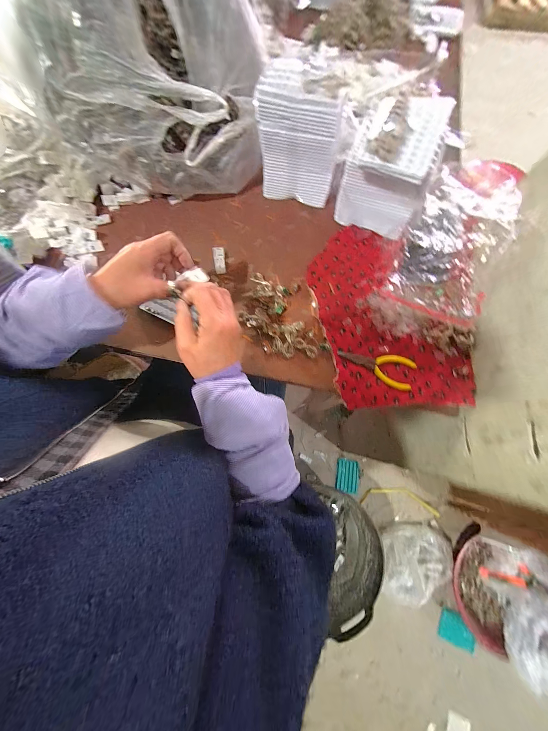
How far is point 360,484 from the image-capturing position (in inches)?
40.12

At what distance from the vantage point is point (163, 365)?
533 millimetres

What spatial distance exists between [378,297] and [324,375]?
0.566 feet

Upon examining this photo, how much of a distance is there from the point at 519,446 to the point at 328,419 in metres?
0.774

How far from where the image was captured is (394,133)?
1.085 feet

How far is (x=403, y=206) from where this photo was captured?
15.71 inches

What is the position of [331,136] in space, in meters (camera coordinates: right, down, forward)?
(0.092, -0.363, 0.376)

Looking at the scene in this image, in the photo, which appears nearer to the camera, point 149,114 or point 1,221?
point 149,114

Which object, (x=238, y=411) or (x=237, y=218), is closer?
(x=238, y=411)

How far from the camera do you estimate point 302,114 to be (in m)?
0.356

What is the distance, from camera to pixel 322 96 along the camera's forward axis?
33.8 centimetres

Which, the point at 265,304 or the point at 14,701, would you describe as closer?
the point at 14,701

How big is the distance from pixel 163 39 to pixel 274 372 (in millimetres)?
524

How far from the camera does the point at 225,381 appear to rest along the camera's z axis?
289mm

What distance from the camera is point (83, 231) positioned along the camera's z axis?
47.4 cm

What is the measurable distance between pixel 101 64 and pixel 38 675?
2.267 ft

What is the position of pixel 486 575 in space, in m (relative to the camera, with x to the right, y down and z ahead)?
(0.793, 0.781, 0.885)

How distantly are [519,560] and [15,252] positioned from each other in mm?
1709

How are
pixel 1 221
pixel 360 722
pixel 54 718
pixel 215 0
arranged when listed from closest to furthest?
1. pixel 54 718
2. pixel 215 0
3. pixel 1 221
4. pixel 360 722

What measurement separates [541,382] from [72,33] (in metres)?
0.784

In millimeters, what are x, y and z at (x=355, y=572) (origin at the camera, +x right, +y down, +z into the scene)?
(282, 716, 820)

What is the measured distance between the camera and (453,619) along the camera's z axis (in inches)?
34.60

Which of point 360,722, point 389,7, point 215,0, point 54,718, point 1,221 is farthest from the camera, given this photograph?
point 360,722
